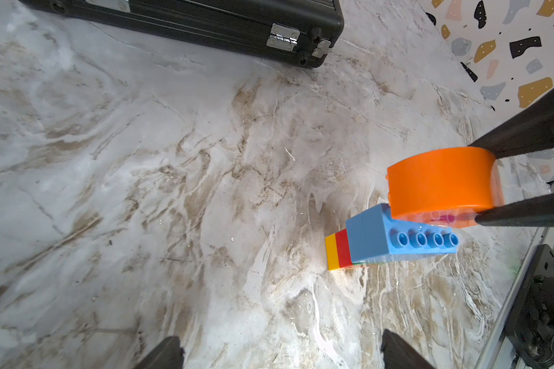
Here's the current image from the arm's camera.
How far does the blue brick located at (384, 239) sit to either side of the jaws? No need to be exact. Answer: Looks like 6 centimeters right.
